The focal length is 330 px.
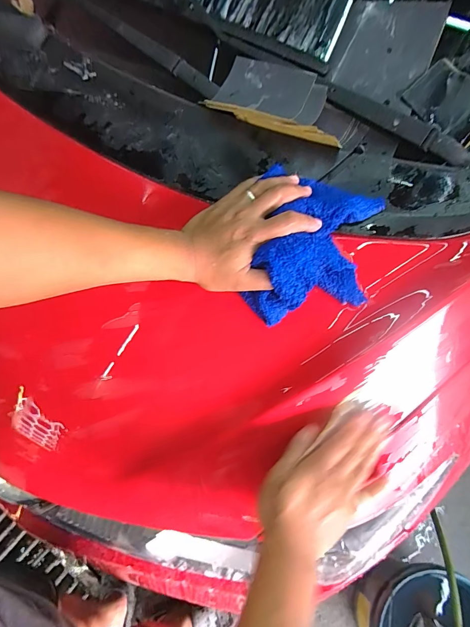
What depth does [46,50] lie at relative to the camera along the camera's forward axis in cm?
65.6

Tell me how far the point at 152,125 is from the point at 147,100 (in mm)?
53

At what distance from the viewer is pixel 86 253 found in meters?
0.304

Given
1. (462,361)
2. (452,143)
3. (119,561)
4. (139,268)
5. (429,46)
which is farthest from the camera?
(119,561)

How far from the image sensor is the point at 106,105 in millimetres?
558

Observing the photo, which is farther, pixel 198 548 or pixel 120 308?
pixel 198 548

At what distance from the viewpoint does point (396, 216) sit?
401 millimetres

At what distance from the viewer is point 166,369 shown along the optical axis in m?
0.430

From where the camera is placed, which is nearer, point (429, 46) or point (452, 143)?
point (452, 143)

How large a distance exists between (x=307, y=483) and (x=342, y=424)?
0.078 m

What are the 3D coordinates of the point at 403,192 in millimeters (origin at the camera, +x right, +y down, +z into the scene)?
(207, -146, 404)

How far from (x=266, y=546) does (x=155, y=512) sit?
183mm

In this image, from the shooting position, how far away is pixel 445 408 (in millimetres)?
386

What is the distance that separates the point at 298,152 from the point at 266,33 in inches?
10.23

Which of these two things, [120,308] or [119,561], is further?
[119,561]

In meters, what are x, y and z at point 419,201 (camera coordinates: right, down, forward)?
(0.228, -0.136, 0.403)

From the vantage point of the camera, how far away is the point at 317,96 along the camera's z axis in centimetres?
49.3

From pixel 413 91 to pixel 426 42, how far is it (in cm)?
6.4

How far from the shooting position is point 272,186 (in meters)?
0.391

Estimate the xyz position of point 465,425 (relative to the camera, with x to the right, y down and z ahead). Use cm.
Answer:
(29.7, 14.6, 39.8)

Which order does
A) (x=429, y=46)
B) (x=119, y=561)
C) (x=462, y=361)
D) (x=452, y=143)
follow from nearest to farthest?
(x=462, y=361), (x=452, y=143), (x=429, y=46), (x=119, y=561)

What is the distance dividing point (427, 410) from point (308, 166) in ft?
1.136

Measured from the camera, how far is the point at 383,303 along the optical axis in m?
0.386
